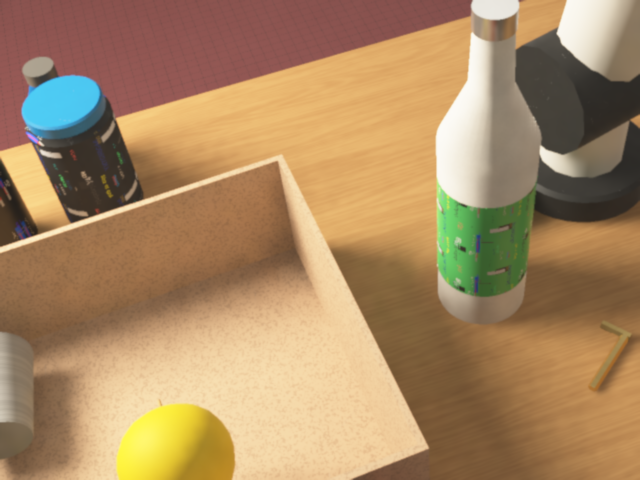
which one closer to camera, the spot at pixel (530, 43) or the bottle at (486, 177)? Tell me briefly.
The bottle at (486, 177), it seems.
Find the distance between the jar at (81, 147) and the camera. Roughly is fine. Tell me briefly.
Close to 32 inches.
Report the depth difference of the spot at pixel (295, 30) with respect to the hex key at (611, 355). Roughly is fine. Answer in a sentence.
The gap is 54 inches.
